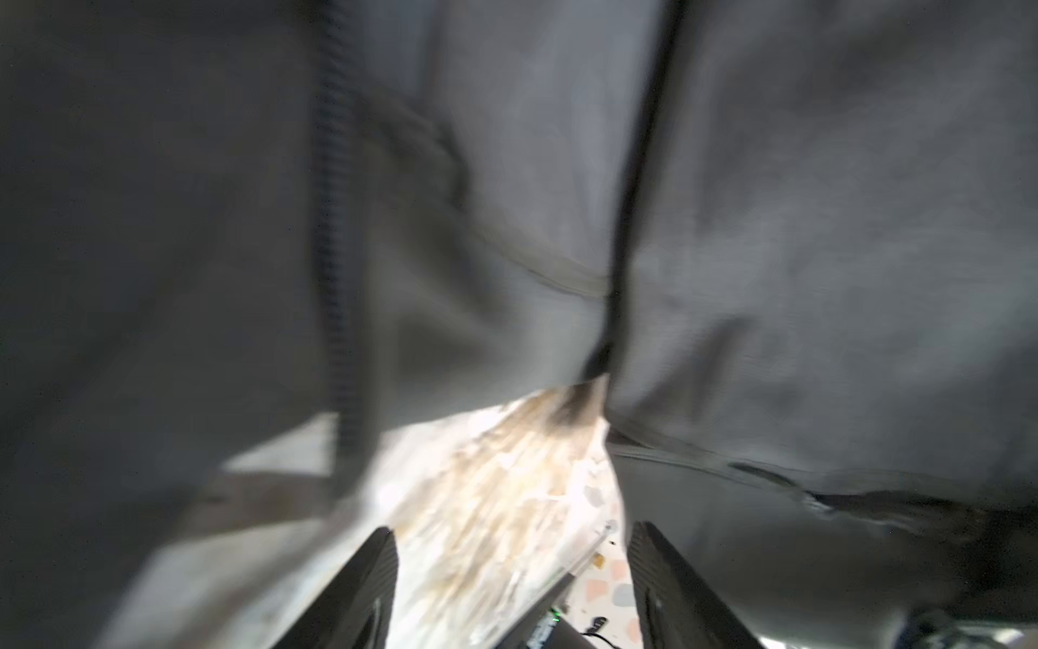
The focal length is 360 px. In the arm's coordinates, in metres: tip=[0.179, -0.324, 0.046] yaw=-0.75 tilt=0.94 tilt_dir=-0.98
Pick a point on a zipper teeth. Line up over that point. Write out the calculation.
Zipper teeth: pixel (337, 123)
Where the gripper would land: (409, 471)
Offset right in the image ≈ -0.002 m
Offset up in the image ≈ 0.090 m
Image right, in the arm's axes = (cos(yaw), sin(yaw)) = (cos(-0.75), sin(-0.75)) = (0.732, -0.682)
Image up, in the arm's axes = (-sin(yaw), cos(yaw)) = (0.682, 0.732)
Move = offset right * image right + offset up * image up = -0.002 * (0.732, -0.682) + 0.090 * (0.682, 0.732) = (0.060, 0.067) m
New position = tip + move = (0.179, -0.324) + (0.060, 0.067) = (0.239, -0.257) m
Length of the move = sqrt(0.060^2 + 0.067^2) = 0.090 m
Lined up to begin with (within 0.02 m)? 0.090 >= 0.02, so no
